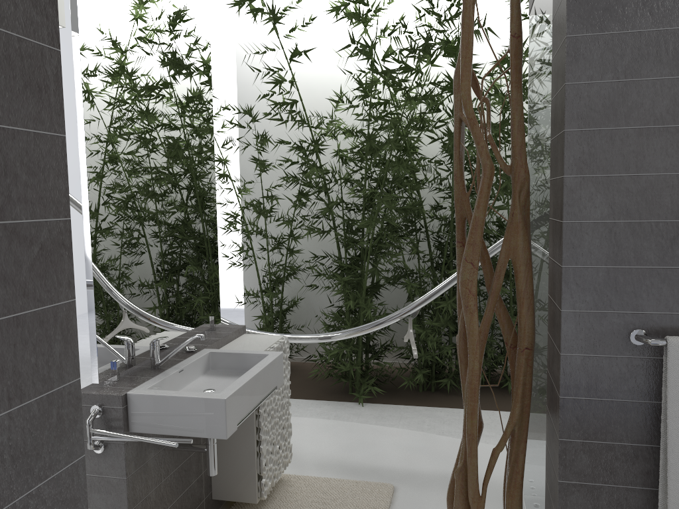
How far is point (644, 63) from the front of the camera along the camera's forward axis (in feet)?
5.42

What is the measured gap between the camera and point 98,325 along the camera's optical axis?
2.19m

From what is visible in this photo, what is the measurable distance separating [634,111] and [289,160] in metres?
4.07

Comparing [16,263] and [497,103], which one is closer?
[16,263]

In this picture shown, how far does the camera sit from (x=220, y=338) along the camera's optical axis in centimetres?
298

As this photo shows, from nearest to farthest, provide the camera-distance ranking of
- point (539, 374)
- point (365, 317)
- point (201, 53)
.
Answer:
1. point (539, 374)
2. point (201, 53)
3. point (365, 317)

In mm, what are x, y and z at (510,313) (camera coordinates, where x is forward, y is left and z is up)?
(5176, -1503, -516)

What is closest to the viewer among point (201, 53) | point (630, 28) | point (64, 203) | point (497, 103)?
point (64, 203)

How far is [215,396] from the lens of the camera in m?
2.09

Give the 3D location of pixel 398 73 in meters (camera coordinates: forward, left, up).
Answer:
(4.55, -0.45, 1.40)

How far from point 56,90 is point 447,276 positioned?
15.3 feet

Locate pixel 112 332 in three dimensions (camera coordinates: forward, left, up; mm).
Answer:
(2278, 880, -302)

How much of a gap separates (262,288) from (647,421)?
494 cm

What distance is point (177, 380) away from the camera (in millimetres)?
2422

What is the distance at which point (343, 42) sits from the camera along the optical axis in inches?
233

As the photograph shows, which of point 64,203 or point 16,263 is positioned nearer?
point 16,263

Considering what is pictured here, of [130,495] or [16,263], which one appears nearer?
[16,263]

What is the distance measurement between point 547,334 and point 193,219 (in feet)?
5.76

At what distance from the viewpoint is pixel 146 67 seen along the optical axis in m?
2.51

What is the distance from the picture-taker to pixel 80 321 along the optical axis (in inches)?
334

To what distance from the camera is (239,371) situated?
2694 mm

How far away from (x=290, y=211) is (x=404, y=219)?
1484 mm

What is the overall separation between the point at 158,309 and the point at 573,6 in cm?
199
